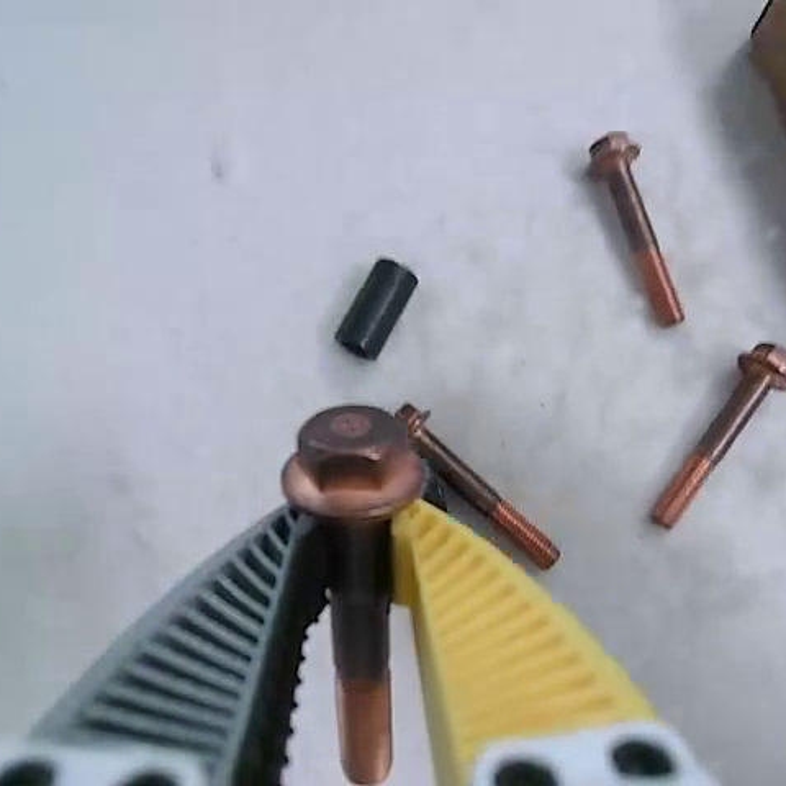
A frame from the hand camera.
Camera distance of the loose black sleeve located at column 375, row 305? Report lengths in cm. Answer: about 27.5 centimetres
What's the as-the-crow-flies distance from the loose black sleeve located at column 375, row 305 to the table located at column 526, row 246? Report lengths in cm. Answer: about 6.5 centimetres
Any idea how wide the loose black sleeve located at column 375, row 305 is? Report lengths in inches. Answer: about 0.7 inches
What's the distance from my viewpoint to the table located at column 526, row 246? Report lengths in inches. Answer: about 11.4 inches
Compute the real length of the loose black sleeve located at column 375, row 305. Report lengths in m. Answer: about 0.038 metres
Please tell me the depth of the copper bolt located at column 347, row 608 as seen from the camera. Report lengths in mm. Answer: about 124 millimetres
